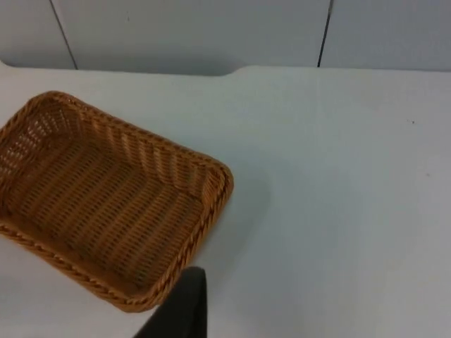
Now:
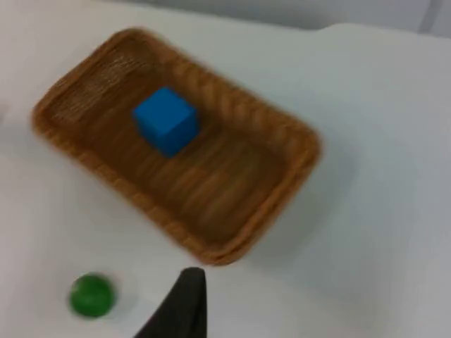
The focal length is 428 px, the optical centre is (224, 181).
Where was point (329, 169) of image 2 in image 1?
[247, 203]
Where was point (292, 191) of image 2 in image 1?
[209, 228]
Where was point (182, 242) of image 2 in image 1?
[106, 293]
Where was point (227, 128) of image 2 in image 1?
[148, 176]
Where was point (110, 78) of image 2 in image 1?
[27, 142]
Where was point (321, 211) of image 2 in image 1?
[243, 244]
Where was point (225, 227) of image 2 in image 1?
[152, 272]
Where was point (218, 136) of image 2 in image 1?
[139, 185]
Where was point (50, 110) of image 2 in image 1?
out of view
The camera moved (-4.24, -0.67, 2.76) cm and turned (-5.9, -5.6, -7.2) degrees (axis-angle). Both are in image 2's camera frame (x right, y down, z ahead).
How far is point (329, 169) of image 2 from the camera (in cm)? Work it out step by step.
Match in image 1: (247, 203)
Lens distortion: small
With the camera's turn undone = (247, 203) rotated by (5.9, 5.6, 7.2) degrees = (289, 164)
Shift in x = 289 - 329 = -40 px
Pixels from centre = 289 - 224 = 65 px
Depth = (focal length × move right - pixels from centre × move ahead) / shift = (428 × (-4.24) - 65 × 2.76) / (-40) = (-1814.72 - 179.4) / (-40) = -1994.12 / (-40) = 49.9 cm
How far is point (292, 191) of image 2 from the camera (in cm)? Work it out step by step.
Match in image 1: (209, 228)
Lens distortion: small
With the camera's turn undone = (209, 228) rotated by (5.9, 5.6, 7.2) degrees = (248, 184)
Shift in x = 248 - 292 = -44 px
Pixels from centre = 248 - 224 = 24 px
Depth = (focal length × move right - pixels from centre × move ahead) / shift = (428 × (-4.24) - 24 × 2.76) / (-44) = (-1814.72 - 66.24) / (-44) = -1880.96 / (-44) = 42.7 cm
